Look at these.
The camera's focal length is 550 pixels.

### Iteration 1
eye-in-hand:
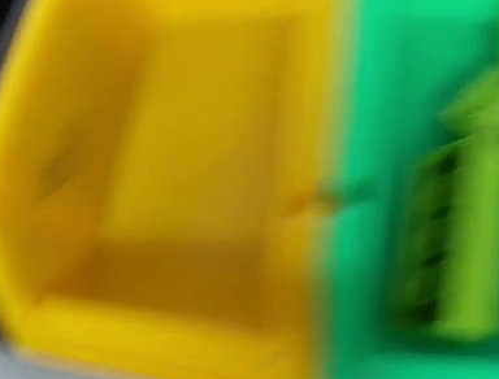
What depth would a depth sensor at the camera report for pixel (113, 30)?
Approx. 23.3 cm
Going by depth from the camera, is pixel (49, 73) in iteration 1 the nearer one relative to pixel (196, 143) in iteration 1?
Yep

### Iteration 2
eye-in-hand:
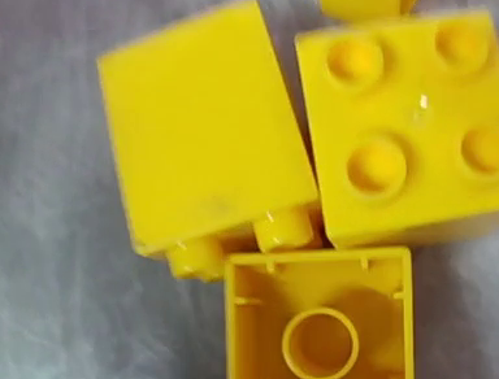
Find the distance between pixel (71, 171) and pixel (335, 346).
Approx. 7.8 cm
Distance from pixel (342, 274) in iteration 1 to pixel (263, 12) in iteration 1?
Approx. 15.8 cm
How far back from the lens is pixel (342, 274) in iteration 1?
Approx. 12.7 cm

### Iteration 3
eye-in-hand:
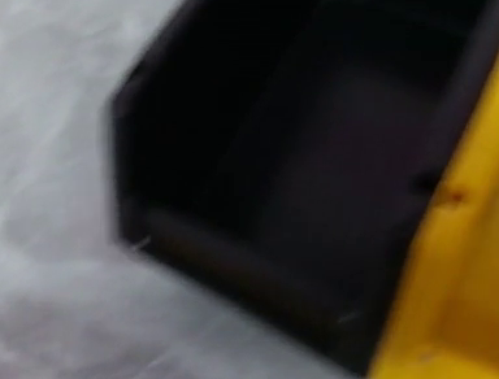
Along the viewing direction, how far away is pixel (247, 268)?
Approx. 19.0 cm
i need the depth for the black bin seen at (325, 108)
Approx. 25.5 cm
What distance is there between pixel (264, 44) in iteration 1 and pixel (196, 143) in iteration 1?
Approx. 5.5 cm

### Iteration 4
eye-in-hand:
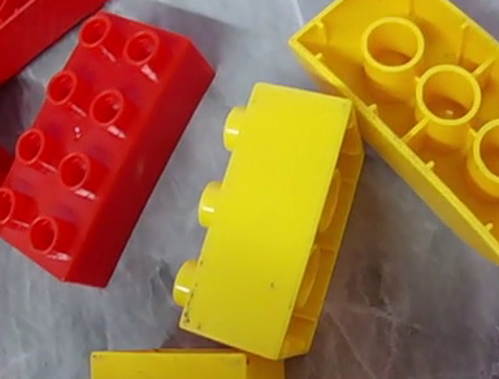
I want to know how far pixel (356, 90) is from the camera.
Approx. 11.0 cm
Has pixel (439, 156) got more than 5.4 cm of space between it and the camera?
Yep
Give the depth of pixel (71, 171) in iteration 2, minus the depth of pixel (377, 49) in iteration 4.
2.1 cm
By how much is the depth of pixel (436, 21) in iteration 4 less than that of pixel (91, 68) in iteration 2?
3.0 cm

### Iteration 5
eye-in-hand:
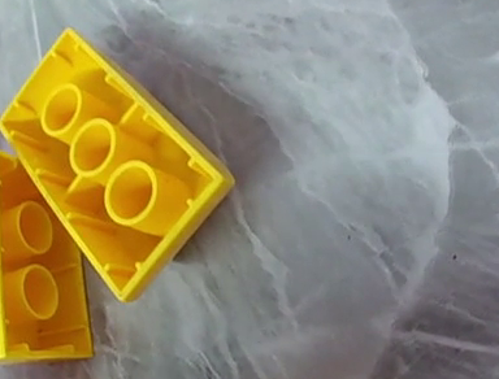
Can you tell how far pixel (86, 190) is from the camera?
Approx. 11.7 cm
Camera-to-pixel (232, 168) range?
Approx. 12.7 cm

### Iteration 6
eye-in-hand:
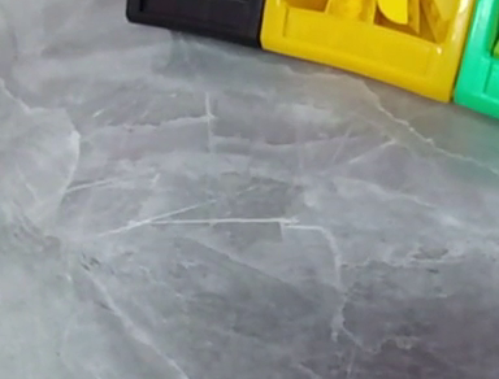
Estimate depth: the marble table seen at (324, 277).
Approx. 26.4 cm
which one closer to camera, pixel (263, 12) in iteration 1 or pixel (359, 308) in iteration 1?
Pixel (359, 308) in iteration 1
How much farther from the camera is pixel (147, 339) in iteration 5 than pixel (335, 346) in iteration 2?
3.4 cm
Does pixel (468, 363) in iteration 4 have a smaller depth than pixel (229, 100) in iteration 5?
Yep
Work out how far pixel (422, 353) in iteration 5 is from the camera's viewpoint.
Approx. 10.1 cm
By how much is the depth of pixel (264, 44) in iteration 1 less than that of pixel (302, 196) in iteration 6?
4.7 cm
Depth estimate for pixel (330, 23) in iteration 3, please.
Approx. 27.3 cm
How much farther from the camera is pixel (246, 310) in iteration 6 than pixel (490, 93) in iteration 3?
11.3 cm
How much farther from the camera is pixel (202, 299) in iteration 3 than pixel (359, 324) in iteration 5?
13.2 cm
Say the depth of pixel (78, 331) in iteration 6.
Approx. 28.1 cm
